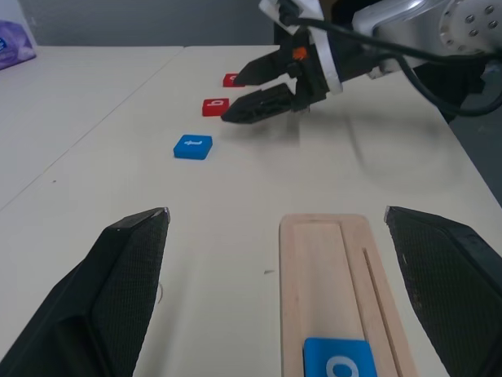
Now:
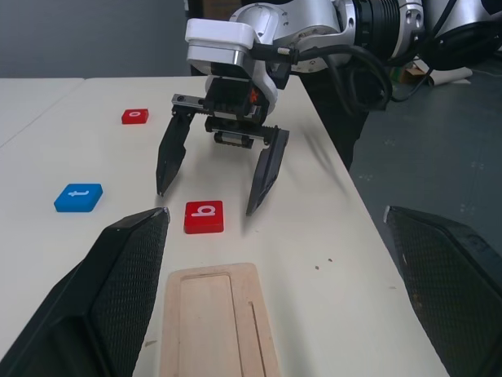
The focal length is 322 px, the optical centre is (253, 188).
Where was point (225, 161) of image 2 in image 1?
[331, 125]
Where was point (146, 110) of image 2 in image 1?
hidden
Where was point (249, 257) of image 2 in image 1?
[365, 216]
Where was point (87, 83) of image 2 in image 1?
[186, 48]
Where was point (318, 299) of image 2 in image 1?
hidden
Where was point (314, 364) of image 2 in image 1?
hidden
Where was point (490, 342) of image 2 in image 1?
on the gripper
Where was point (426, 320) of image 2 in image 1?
on the gripper
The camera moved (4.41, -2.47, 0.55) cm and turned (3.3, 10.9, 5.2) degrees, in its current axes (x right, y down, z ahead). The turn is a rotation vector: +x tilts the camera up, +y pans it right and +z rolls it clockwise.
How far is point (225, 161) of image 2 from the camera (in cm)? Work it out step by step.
In image 1: (331, 125)
Lens distortion: small
Corrected for the turn = (331, 125) rotated by (-3.3, -10.9, -5.2) degrees = (263, 142)
Disparity in x = 263 - 225 = 38 px
Pixels from centre = 263 - 253 = 10 px
Depth = (focal length · move right - pixels from centre · move ahead) / disparity = (322 · 4.41 - 10 · 0.55) / 38 = (1420.02 - 5.5) / 38 = 1414.52 / 38 = 37.2 cm
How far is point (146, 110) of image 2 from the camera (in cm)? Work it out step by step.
In image 1: hidden, so can't triangulate
Depth ≈ 47.9 cm
